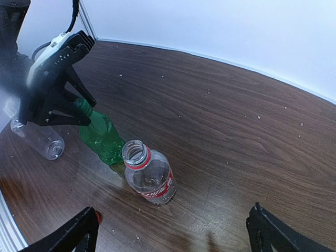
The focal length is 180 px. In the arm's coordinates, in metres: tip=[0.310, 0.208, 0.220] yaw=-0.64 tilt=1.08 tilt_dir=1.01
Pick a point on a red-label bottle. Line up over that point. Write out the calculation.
Red-label bottle: pixel (150, 176)
Spot straight below the gripper: (191, 234)
Error right in the image: about -0.040 m
Error up in the image: about 0.065 m
Image right, in the arm's axes = (cos(yaw), sin(yaw)) = (cos(-0.64), sin(-0.64)) = (0.802, -0.597)
Image up, in the arm's axes = (-sin(yaw), cos(yaw)) = (0.597, 0.802)
Move = error right * image right + error up * image up = -0.040 * (0.802, -0.597) + 0.065 * (0.597, 0.802) = (0.007, 0.076) m
New position = tip + move = (0.310, 0.208) + (0.007, 0.076) = (0.317, 0.284) m
Distance to move = sqrt(0.007^2 + 0.076^2) = 0.076 m
Lined up before moving (within 0.02 m)? 0.076 >= 0.02, so no
